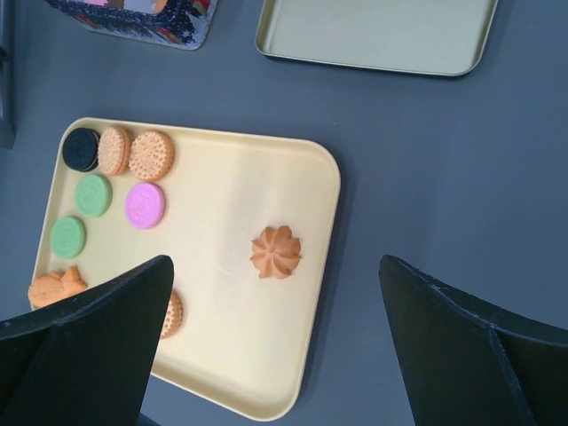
Prompt: Which should a helper touch first if told to work through the objects from left to right in this photo, the pink disc or the orange flower-shaped cookie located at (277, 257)?
Response: the pink disc

Prompt: If the image were mistakenly rotated a full 360 degrees, which side of centre would the pink disc land on, right or left?
Response: left

